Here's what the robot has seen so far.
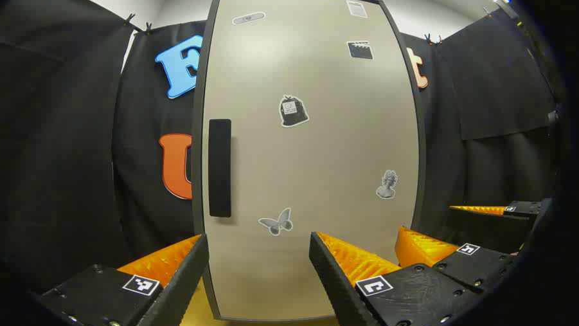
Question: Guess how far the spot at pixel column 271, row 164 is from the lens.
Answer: approx. 0.273 m

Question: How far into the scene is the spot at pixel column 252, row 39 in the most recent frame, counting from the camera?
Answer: approx. 0.265 m

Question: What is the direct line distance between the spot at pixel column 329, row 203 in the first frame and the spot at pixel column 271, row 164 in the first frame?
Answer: approx. 0.105 m

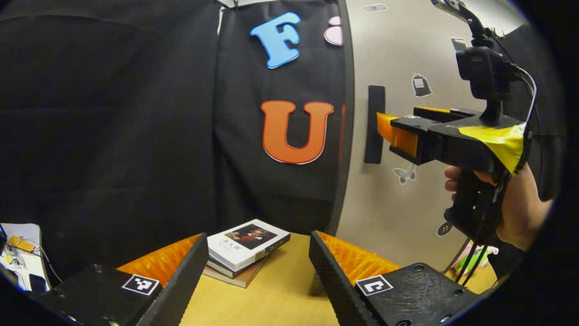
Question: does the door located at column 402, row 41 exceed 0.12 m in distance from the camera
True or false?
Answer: true

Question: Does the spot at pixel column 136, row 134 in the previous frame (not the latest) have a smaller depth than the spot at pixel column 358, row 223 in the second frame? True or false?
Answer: false

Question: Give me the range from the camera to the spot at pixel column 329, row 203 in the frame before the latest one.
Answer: approx. 0.287 m

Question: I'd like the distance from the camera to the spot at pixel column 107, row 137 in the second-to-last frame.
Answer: approx. 0.600 m

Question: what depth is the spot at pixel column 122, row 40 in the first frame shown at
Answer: approx. 0.561 m

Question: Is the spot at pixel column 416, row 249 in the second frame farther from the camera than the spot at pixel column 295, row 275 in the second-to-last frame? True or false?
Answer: true

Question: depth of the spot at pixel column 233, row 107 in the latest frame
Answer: approx. 0.867 m

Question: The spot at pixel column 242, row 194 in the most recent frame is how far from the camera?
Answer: approx. 0.926 m

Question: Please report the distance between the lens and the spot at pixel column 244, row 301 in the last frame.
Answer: approx. 0.408 m

